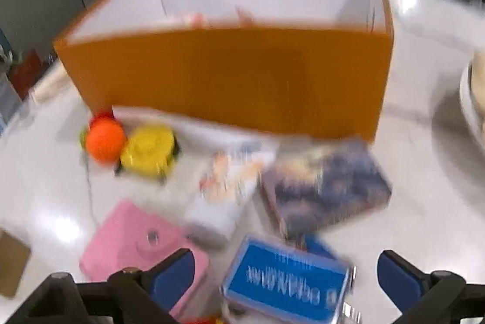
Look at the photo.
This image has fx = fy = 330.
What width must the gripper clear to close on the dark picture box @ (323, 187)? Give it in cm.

6.4 centimeters

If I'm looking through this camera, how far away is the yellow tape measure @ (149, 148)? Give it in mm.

277 millimeters

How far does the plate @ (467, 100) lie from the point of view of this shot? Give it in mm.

267 millimeters

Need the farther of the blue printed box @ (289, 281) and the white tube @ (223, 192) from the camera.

the white tube

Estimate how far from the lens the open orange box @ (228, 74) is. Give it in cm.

24.0 centimeters

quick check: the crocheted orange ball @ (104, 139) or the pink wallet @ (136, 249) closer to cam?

the pink wallet

